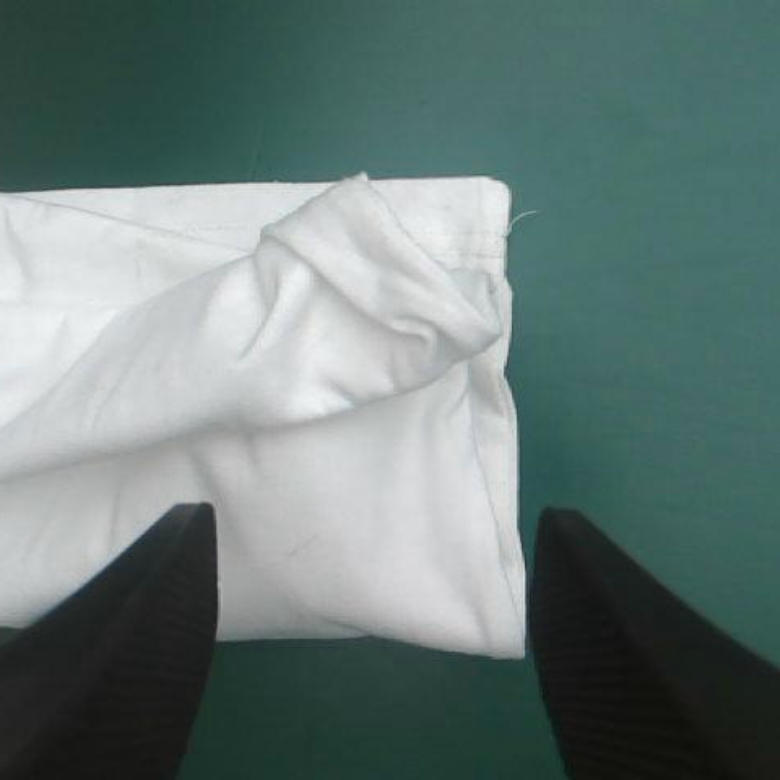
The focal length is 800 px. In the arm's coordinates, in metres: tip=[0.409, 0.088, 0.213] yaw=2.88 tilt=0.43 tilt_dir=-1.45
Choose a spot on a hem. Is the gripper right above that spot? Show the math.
Hem: at (504, 405)
Going straight down, the gripper lands at: (428, 486)
Offset right in the picture ≈ 0.020 m
Offset up in the picture ≈ 0.022 m
Picture right, in the arm's axes = (cos(yaw), sin(yaw)) = (cos(2.88), sin(2.88)) = (-0.966, 0.259)
Picture up, in the arm's axes = (-sin(yaw), cos(yaw)) = (-0.259, -0.966)
Move = offset right × picture right + offset up × picture up = 0.020 × (-0.966, 0.259) + 0.022 × (-0.259, -0.966) = (-0.025, -0.016) m
Target = tip + move = (0.409, 0.088) + (-0.025, -0.016) = (0.384, 0.072) m
Distance to move = √((-0.025)² + (-0.016)²) = 0.030 m
Lined up (within 0.02 m)? 0.030 ≥ 0.02, so no
